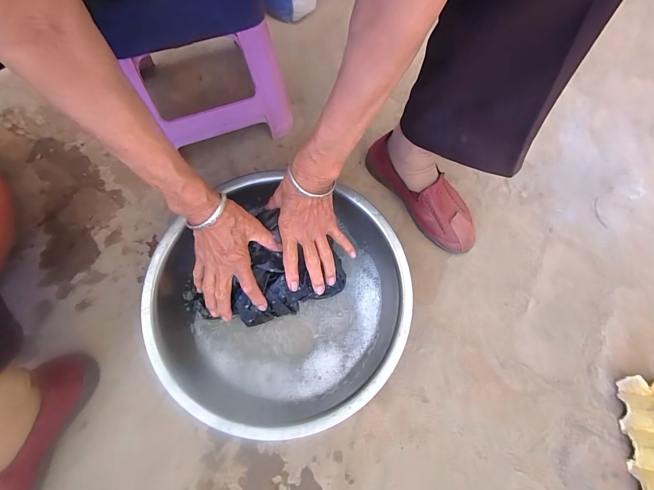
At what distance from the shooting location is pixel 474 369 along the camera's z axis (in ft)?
1.614

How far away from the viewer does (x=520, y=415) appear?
0.471 metres

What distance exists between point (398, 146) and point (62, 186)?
58.7 centimetres

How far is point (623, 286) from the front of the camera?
54.2 cm

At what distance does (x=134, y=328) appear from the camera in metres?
0.487

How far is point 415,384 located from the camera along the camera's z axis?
0.478 meters

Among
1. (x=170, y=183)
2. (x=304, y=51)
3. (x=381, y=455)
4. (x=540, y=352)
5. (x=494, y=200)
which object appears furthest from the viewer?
(x=304, y=51)

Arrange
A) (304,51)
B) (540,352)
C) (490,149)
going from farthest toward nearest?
(304,51), (540,352), (490,149)

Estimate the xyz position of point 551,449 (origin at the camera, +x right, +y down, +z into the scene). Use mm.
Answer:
(328, 299, 455)

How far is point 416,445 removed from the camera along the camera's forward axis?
45.6 centimetres

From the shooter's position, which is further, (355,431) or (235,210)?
(355,431)

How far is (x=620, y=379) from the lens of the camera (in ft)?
1.538

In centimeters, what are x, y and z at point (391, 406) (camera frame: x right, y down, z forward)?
(9.8, 24.4, 47.2)

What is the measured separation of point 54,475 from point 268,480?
0.968 ft

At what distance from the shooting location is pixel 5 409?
375 millimetres

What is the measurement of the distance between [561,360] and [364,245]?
1.195ft

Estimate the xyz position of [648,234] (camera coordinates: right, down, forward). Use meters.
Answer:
(0.618, -0.021, 0.599)

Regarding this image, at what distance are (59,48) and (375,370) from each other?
437 millimetres

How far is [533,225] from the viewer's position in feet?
1.885

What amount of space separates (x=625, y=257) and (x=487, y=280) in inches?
10.48

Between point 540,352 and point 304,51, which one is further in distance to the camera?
point 304,51

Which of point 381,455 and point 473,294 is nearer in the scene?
point 381,455

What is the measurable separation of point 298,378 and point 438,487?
0.248 metres
